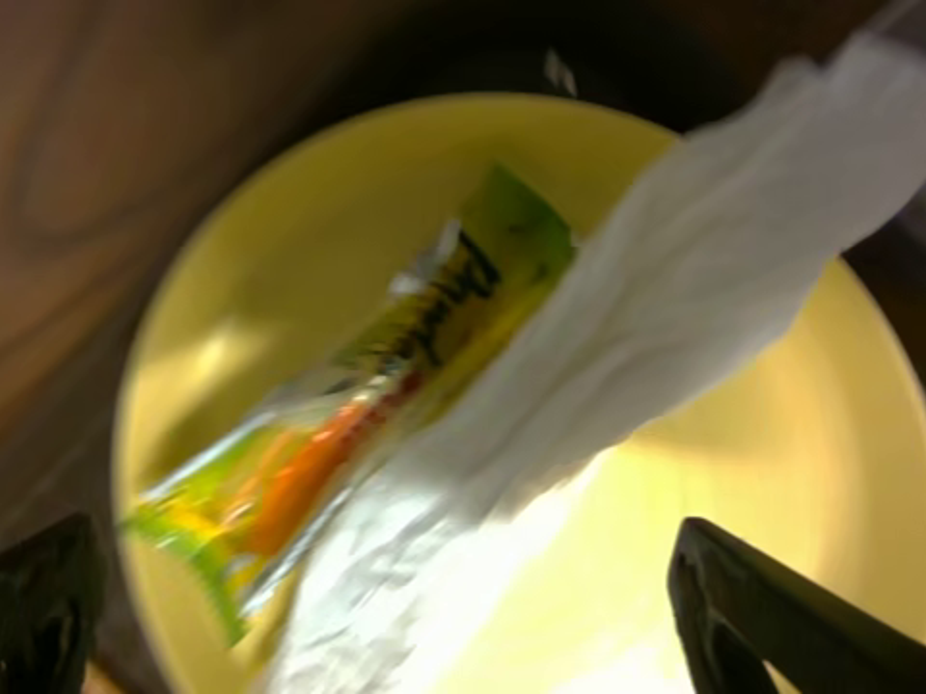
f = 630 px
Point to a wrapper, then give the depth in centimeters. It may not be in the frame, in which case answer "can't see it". column 348, row 417, 14.8 centimetres
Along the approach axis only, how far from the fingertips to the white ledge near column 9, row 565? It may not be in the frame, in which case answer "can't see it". can't see it
